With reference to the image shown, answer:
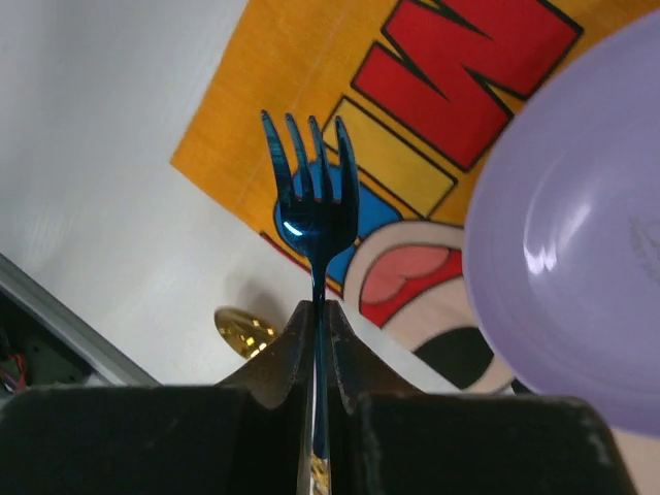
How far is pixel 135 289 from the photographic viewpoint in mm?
302

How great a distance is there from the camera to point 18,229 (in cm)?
31.4

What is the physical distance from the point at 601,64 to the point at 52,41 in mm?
293

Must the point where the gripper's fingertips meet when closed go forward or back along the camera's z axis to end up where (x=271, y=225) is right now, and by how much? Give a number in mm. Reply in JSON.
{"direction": "forward", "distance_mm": 95}

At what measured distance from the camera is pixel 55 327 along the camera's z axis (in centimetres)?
34.1

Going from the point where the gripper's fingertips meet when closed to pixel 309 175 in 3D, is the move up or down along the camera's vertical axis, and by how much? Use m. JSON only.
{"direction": "up", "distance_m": 0.041}

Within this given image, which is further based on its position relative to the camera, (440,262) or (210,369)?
(210,369)

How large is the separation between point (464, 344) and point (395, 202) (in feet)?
0.311

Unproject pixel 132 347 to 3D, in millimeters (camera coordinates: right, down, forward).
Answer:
(-161, 78, 328)

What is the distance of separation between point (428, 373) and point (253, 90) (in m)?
0.198

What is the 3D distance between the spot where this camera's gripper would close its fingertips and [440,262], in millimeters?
99

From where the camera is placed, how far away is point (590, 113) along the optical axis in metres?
0.168

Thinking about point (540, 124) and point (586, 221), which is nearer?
point (540, 124)

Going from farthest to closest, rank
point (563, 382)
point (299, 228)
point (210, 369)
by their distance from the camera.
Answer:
1. point (210, 369)
2. point (563, 382)
3. point (299, 228)

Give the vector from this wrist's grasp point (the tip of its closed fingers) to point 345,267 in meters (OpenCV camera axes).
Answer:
(0.013, -0.010, 0.091)

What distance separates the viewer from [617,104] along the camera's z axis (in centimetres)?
16.6

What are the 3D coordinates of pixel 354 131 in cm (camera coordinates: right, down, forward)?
(1.3, -6.2, 20.9)

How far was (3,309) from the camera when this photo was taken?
0.342 m

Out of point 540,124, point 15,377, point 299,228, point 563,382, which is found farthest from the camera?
point 15,377

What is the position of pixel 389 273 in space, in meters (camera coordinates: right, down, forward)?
(0.034, 0.013, 0.235)

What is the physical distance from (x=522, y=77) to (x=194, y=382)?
0.303 m

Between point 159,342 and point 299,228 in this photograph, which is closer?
point 299,228

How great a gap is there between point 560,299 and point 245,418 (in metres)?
0.220

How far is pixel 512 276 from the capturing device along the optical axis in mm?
211

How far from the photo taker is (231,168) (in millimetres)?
239

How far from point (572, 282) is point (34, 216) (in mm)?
365

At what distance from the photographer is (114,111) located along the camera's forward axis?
0.819 feet
